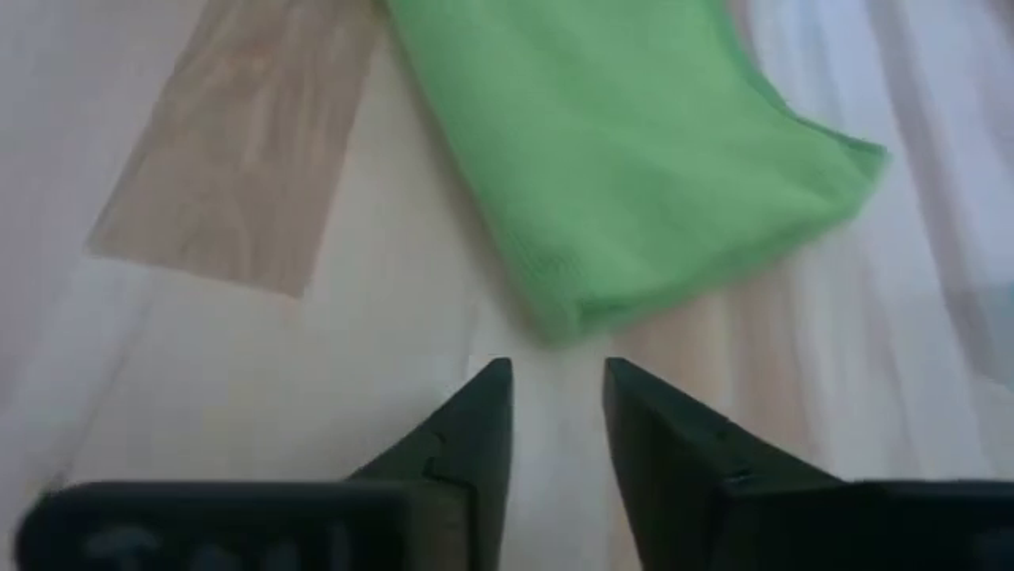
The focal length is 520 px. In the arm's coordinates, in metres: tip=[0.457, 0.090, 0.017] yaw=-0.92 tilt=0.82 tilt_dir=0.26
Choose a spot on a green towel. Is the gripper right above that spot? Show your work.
Green towel: at (634, 145)
Going straight down, the gripper lands at: (504, 398)
Error right in the picture ~ 0.042 m
Error up in the picture ~ 0.085 m
Picture right, in the arm's axes = (cos(yaw), sin(yaw)) = (cos(-0.92), sin(-0.92)) = (0.606, -0.796)
Picture up, in the arm's axes = (-sin(yaw), cos(yaw)) = (0.796, 0.606)
Move = error right * picture right + error up * picture up = 0.042 * (0.606, -0.796) + 0.085 * (0.796, 0.606) = (0.093, 0.018) m
Target = tip + move = (0.457, 0.090) + (0.093, 0.018) = (0.550, 0.108) m
Length of the move = sqrt(0.093**2 + 0.018**2) = 0.095 m
Lined up (within 0.02 m)? 0.095 >= 0.02, so no
